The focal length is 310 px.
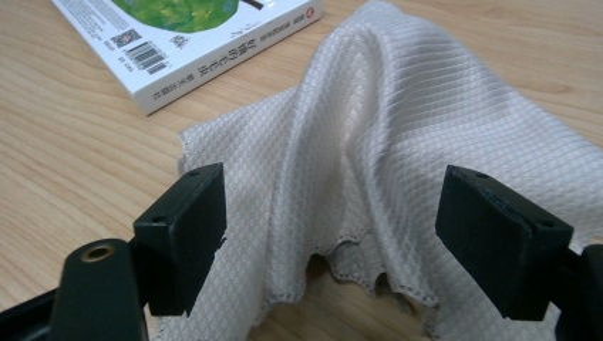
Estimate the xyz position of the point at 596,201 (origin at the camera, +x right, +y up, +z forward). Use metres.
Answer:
(0.103, -0.011, 0.107)

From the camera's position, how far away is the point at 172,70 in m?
0.158

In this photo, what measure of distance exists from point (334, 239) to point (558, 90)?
5.80 inches

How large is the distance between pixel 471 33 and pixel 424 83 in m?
0.110

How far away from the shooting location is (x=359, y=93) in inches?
4.13

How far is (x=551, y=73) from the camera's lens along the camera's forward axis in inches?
6.54

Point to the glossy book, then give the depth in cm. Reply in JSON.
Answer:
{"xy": [192, 36], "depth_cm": 17.5}

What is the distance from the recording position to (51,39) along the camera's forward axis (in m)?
0.212

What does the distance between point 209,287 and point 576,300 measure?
98 millimetres

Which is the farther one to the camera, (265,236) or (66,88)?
(66,88)

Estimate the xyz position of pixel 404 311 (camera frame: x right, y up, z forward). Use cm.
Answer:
(3.5, -4.8, 10.4)

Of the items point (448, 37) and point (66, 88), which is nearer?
point (448, 37)

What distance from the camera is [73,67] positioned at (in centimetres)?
19.2

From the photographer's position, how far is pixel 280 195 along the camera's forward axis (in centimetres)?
9.4

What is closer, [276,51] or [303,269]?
[303,269]

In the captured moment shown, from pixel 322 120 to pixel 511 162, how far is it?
75 millimetres

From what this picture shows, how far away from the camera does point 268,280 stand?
0.088 m

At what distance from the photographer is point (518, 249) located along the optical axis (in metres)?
0.062
